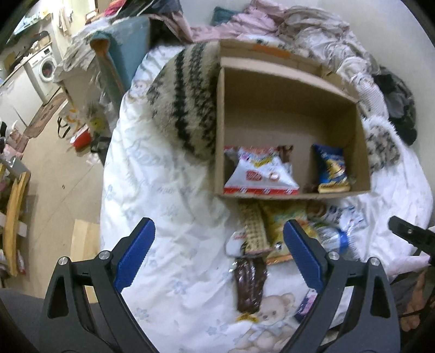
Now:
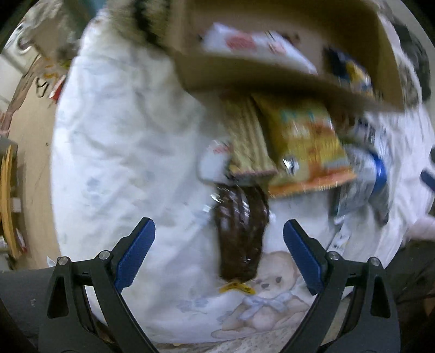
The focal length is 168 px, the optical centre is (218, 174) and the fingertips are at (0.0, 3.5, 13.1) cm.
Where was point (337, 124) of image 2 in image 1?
[313, 215]
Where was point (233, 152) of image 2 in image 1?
[246, 240]
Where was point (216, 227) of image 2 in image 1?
[235, 281]
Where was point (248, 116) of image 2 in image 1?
[256, 217]
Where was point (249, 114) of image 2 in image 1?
[256, 216]
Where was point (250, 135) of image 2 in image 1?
[256, 230]
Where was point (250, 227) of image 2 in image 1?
[255, 281]
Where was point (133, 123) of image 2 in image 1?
[181, 217]
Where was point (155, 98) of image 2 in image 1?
[195, 199]
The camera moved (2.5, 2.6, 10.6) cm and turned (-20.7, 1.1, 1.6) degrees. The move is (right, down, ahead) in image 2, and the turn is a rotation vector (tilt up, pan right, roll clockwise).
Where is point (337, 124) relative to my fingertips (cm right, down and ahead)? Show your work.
In image 1: (313, 215)
Lens distortion: too large to triangulate
Depth ≈ 14.5 cm
Right of the camera ≈ 13.1 cm
Down from the camera ≈ -5.5 cm
Offset = (right, down, depth) - fingertips = (13.1, -5.5, 14.5) - (0.0, 3.5, 13.1) = (13.1, -9.0, 1.4) cm
Between the fingers? no
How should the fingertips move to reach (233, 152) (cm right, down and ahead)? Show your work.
In image 1: (246, 240)
Lens distortion: too large to triangulate
Depth ≈ 14.1 cm
Right of the camera = (x - centre x) × depth / focal length = (233 - 218) × 14.1 / 168 = 1.3 cm
Down from the camera = (y - centre y) × depth / focal length = (152 - 174) × 14.1 / 168 = -1.8 cm
Offset = (right, down, depth) - fingertips = (1.3, -1.8, 14.1) - (0.0, 3.5, 13.1) = (1.3, -5.3, 1.0) cm
Between the fingers? no
